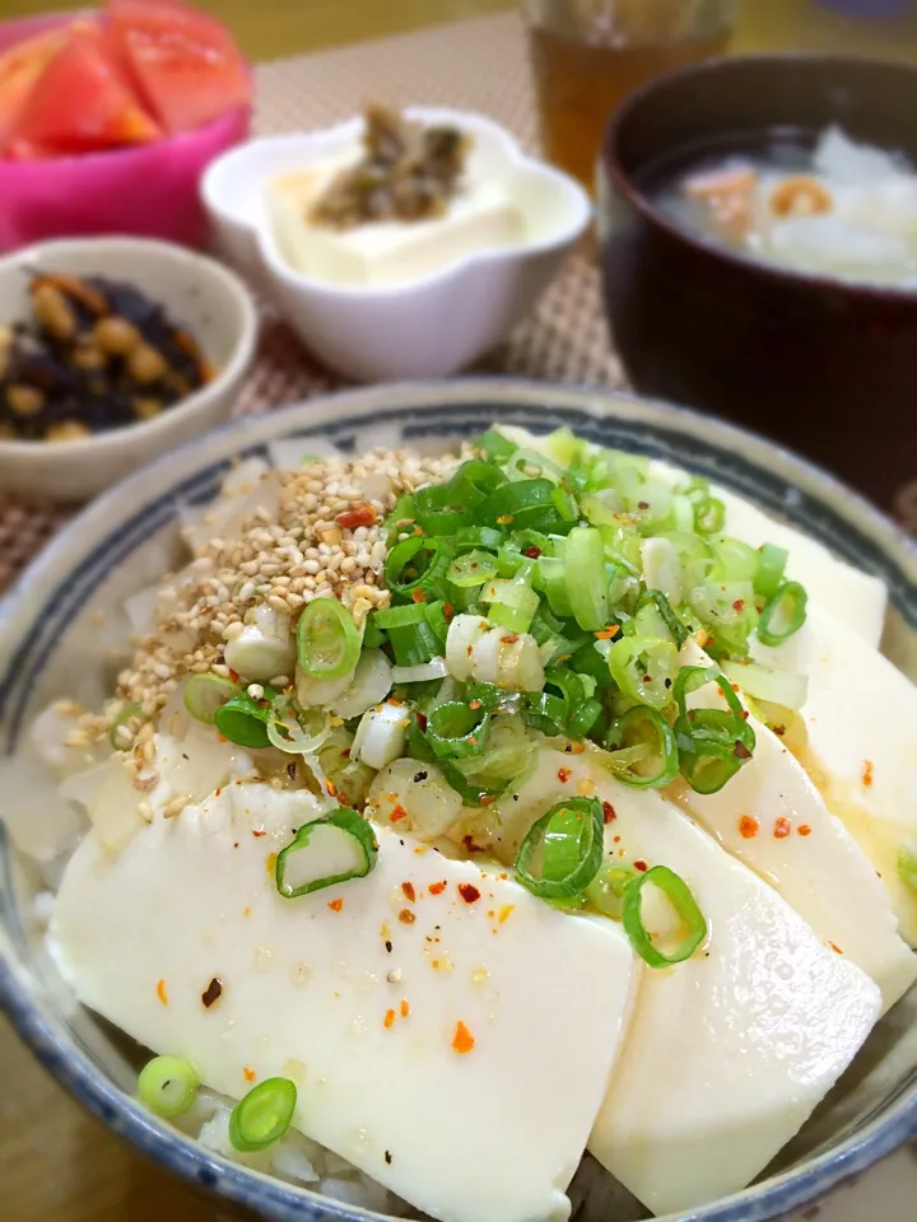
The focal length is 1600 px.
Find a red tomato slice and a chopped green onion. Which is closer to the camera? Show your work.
Red tomato slice: at (82, 102), depth ~ 46.0 cm
Chopped green onion: at (333, 838), depth ~ 27.8 cm
Comparison: 27.8 < 46.0
Closer to the camera: chopped green onion
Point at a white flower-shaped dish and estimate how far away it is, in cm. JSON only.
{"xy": [412, 306], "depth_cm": 40.4}
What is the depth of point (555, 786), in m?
0.29
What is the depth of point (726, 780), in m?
0.29
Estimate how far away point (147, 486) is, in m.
0.33
